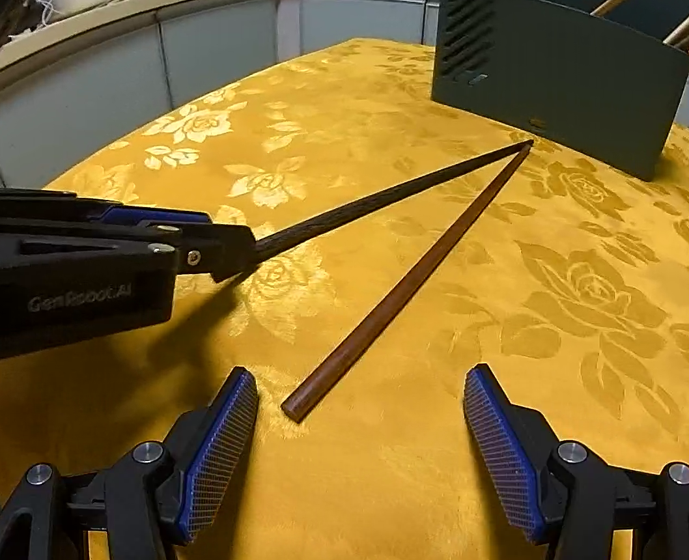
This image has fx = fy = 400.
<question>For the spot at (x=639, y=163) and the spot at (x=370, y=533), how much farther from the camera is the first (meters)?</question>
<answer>0.148</answer>
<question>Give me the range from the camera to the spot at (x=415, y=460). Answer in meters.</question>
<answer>0.110</answer>
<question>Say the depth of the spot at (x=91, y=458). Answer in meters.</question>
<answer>0.104</answer>
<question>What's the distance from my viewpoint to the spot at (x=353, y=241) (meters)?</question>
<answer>0.184</answer>
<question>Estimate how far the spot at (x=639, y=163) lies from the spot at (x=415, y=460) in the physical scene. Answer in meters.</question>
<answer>0.288</answer>
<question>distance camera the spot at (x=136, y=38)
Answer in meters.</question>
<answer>0.625</answer>
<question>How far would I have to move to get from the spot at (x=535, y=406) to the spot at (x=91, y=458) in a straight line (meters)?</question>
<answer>0.151</answer>
